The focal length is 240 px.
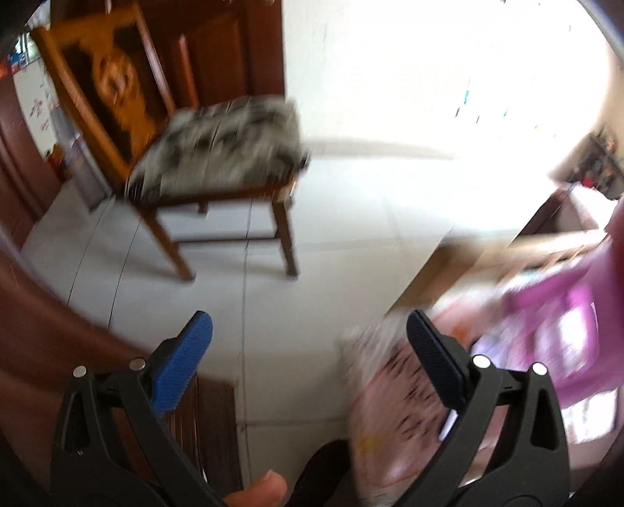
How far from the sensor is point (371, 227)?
0.967 metres

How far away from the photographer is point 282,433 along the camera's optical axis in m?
0.557

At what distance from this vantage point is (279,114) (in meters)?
0.546

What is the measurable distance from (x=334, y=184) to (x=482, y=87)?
3.465 ft

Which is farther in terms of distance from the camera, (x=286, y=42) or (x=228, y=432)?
(x=286, y=42)

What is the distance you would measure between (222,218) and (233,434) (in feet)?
2.887

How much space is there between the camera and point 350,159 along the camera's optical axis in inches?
48.47

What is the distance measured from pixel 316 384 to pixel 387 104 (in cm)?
123.5

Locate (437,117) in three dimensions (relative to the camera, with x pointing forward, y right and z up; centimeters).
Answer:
(104.3, 69.5, 69.3)

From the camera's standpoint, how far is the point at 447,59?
0.758m

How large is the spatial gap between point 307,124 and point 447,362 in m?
1.199

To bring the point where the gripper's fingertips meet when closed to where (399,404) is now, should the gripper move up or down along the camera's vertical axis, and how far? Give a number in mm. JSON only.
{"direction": "down", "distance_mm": 190}

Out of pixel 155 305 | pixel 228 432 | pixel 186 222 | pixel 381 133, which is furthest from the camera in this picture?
pixel 381 133

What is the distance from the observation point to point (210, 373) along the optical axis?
0.660 metres

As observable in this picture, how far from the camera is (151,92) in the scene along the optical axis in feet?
1.621

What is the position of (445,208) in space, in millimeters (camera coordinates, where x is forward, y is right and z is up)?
(1033, 662, 174)

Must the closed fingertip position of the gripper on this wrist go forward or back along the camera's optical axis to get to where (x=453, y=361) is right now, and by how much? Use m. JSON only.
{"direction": "back", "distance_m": 0.064}

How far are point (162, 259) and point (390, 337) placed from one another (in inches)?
38.39

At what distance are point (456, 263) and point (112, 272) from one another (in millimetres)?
1281

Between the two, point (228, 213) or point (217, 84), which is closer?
point (217, 84)

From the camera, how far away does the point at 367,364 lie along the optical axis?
0.300 m

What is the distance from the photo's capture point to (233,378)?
656 mm

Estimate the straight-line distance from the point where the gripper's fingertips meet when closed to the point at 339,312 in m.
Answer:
0.693

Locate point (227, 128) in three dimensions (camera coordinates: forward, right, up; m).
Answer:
(0.507, -0.201, 0.279)

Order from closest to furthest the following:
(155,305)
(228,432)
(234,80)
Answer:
(228,432) → (234,80) → (155,305)

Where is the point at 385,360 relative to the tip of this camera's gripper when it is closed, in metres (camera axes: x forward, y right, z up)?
(0.167, 0.106, -0.130)
